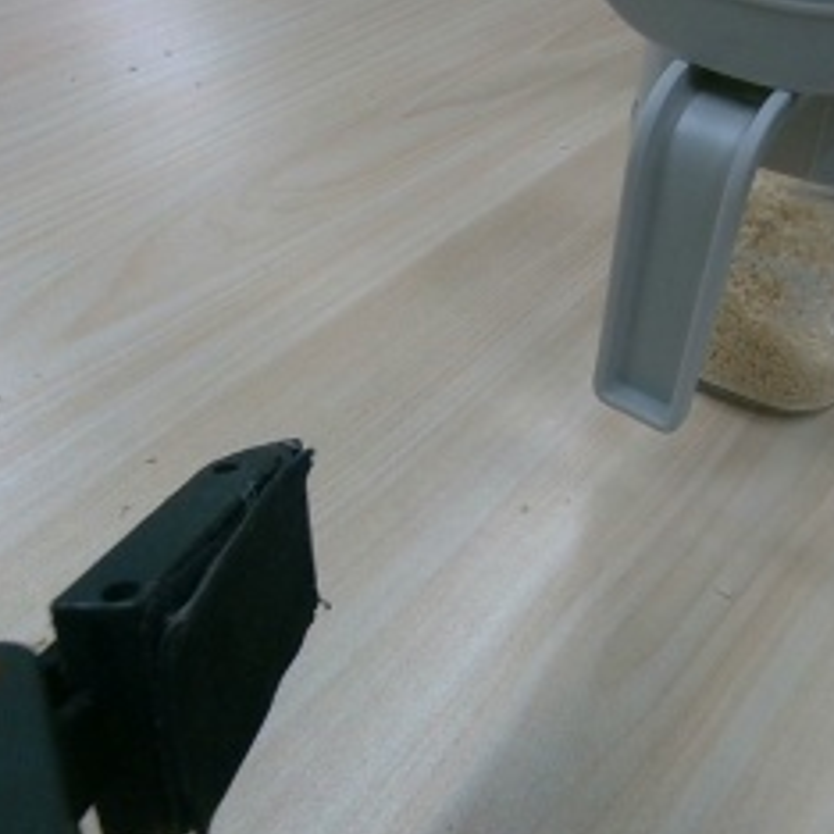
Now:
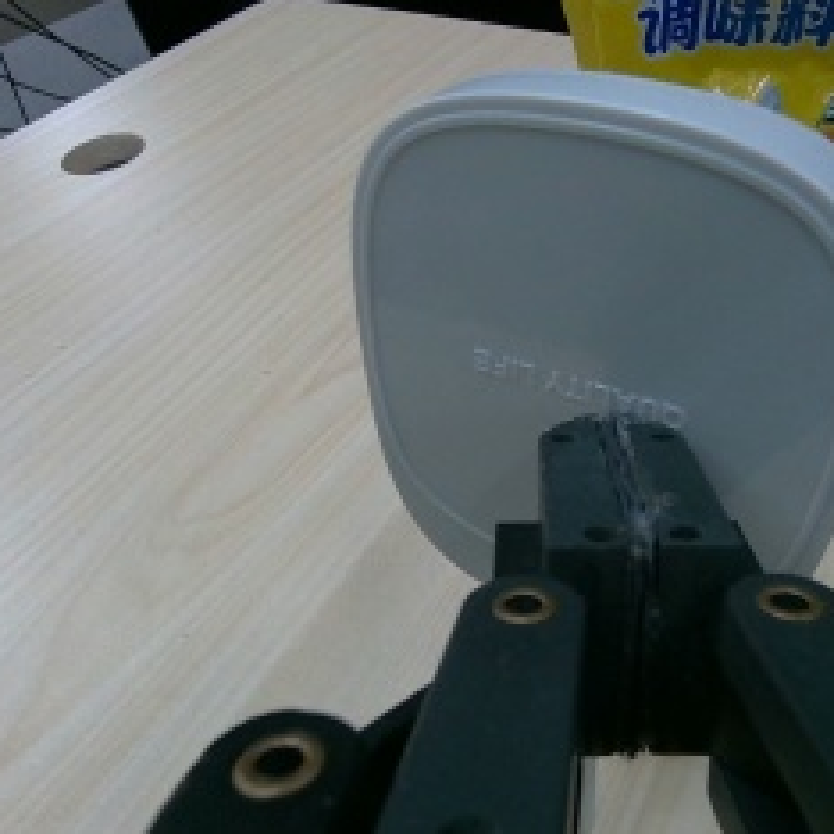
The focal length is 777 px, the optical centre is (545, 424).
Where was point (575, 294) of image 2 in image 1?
out of view
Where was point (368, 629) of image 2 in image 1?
[453, 290]
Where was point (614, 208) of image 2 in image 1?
out of view
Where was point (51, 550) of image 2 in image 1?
[141, 192]
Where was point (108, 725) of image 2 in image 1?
[181, 324]
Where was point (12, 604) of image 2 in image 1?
[98, 225]
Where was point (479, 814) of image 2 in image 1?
on the gripper
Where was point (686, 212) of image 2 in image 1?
out of view
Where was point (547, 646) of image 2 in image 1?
on the gripper
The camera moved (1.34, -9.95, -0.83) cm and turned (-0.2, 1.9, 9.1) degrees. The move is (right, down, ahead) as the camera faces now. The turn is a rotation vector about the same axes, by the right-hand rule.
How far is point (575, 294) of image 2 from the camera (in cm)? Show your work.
Same point in image 1: out of view, so can't triangulate
Estimated depth ≈ 10.3 cm
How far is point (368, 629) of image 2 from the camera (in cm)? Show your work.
Same point in image 1: (453, 290)
Lens distortion: small
With the camera's turn undone = (453, 290) rotated by (0.2, -1.9, -9.1) degrees = (406, 305)
Disparity in y = 305 - 629 = -324 px
Pixels from centre = 305 - 424 = -119 px
Depth = (focal length · move down - pixels from centre · move ahead) / disparity = (777 · (-9.95) - (-119) · (-0.83)) / (-324) = (-7731.15 - 98.77) / (-324) = -7829.92 / (-324) = 24.2 cm
